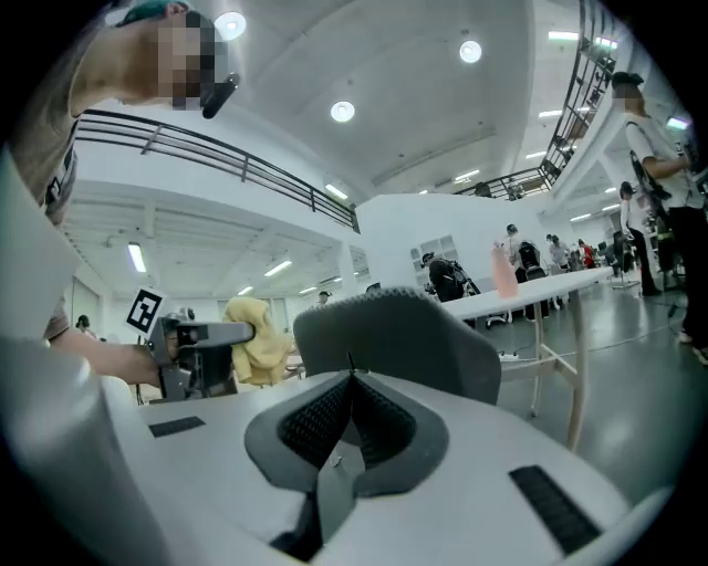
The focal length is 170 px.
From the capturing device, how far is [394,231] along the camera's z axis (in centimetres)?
384.5

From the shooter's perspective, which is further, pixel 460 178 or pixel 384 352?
pixel 460 178

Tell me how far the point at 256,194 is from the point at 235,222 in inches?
28.15

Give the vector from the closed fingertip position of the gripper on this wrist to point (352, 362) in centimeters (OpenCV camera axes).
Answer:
(0.5, 7.4, 15.8)

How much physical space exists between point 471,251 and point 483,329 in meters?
1.57

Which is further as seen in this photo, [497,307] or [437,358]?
[497,307]

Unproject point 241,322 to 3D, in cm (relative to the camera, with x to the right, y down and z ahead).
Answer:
(-16.4, 5.3, 21.5)

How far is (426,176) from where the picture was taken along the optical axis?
21.595 ft

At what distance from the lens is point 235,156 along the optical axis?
197.2 cm

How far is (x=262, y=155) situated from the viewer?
2.53 meters

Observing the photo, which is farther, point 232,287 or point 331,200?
point 232,287

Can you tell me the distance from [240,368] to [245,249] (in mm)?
3834

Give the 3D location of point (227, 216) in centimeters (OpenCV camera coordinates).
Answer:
(-178.5, -98.8, 192.9)

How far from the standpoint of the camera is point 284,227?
2.57 metres

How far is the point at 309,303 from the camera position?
22.318 ft

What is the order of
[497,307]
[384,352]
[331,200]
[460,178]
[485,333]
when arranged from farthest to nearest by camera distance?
[460,178]
[331,200]
[485,333]
[497,307]
[384,352]

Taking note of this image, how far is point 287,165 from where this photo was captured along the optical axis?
10.046 ft

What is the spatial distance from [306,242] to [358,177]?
3.94 m

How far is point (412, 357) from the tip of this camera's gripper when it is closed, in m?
0.14

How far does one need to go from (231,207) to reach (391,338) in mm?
2498

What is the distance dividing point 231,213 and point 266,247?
5.063 ft

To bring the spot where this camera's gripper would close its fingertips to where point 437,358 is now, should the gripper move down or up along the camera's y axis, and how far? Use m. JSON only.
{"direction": "down", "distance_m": 0.042}

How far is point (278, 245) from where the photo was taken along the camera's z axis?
3498 millimetres

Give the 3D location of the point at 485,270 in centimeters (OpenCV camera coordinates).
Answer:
(263.7, -31.5, 284.8)

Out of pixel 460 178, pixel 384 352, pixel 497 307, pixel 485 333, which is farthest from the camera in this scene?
pixel 460 178

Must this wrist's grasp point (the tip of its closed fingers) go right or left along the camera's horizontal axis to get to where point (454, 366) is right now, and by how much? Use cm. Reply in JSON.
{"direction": "right", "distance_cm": 13.8}

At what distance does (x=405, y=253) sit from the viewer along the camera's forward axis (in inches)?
143.83
